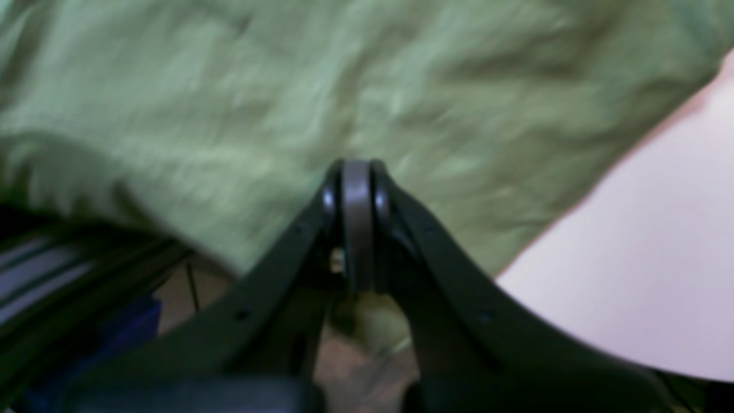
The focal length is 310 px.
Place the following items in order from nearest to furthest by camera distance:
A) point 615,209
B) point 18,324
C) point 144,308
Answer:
point 615,209, point 18,324, point 144,308

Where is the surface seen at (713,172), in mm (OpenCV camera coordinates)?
(124, -12, 110)

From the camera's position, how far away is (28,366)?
19.8 centimetres

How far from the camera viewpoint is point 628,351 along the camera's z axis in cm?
13.0

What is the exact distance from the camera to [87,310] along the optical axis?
0.775ft

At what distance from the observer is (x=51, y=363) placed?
0.213 meters

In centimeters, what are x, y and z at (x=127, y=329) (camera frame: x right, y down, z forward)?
(-20.5, 10.4, 26.6)

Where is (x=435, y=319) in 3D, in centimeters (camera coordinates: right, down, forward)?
(1.5, 2.5, 6.9)

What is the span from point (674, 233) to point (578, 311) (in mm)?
45

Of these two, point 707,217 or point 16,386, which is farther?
point 16,386

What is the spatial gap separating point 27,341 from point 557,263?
30.4cm

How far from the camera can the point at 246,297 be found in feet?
0.205

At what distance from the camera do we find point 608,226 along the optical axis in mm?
116

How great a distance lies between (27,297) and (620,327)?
326 millimetres

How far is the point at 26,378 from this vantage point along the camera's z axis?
0.648 feet

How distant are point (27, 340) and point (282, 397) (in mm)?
265

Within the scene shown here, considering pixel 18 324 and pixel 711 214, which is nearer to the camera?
pixel 711 214

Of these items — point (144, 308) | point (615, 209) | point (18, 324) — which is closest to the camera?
point (615, 209)

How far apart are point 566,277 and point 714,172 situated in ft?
0.205

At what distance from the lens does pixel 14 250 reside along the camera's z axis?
21.5 centimetres

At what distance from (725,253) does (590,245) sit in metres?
0.055

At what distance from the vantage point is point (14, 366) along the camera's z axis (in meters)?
0.187

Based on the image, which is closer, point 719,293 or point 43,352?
point 719,293
